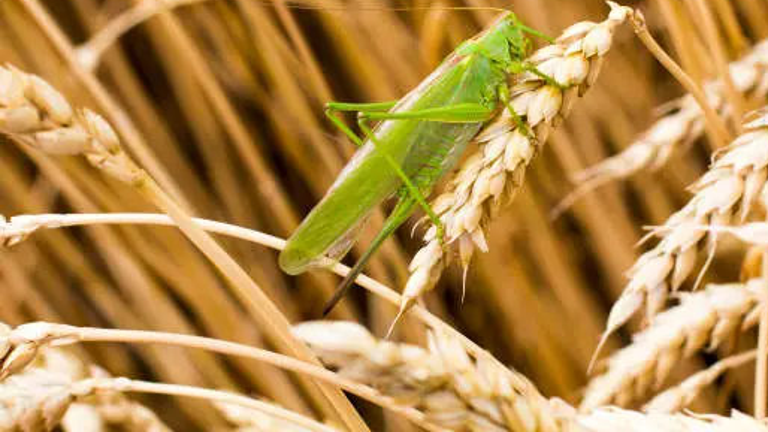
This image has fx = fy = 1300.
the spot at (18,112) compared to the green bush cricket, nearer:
the spot at (18,112)
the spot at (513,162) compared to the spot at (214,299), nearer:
the spot at (513,162)
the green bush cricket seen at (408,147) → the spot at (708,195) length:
65 millimeters
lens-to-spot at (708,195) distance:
179 millimeters
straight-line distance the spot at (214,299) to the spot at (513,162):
122 millimeters
